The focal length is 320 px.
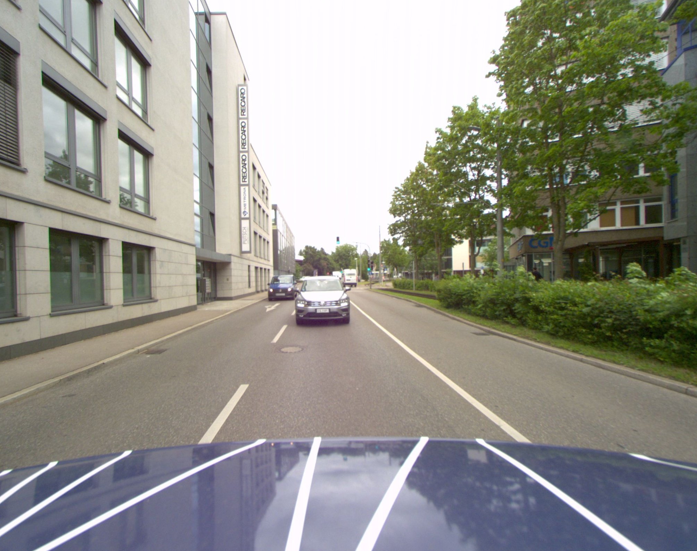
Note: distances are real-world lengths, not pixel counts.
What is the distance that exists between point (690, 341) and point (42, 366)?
11.1 m

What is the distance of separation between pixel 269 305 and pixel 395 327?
11107 mm

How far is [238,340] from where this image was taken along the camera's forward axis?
860cm

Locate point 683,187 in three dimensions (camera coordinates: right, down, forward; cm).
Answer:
(1529, -406, 1633)

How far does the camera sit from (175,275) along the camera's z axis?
1294 centimetres

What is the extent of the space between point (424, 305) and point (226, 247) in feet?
46.0

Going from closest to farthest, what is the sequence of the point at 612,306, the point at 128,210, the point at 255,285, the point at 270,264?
the point at 612,306
the point at 128,210
the point at 255,285
the point at 270,264

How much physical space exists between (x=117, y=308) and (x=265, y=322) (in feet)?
16.4

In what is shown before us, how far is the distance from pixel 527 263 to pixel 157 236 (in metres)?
24.7

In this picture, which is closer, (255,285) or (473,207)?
(473,207)

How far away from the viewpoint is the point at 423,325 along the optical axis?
451 inches

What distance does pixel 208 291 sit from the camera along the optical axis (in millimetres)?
18417

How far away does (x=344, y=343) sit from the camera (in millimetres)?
8231

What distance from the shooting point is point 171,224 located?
12651 millimetres

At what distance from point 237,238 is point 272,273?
59.8 feet

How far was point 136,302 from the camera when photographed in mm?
10319

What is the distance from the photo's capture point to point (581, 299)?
7.57m

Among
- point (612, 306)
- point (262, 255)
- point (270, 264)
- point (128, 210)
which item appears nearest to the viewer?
point (612, 306)

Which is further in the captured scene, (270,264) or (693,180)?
(270,264)

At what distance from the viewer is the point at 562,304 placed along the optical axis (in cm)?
752

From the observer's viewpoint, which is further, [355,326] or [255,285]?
[255,285]

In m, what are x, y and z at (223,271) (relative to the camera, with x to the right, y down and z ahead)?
(-9.13, -0.27, 21.91)

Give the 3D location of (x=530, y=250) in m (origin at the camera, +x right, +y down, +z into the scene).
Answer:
(13.20, -1.80, 24.88)
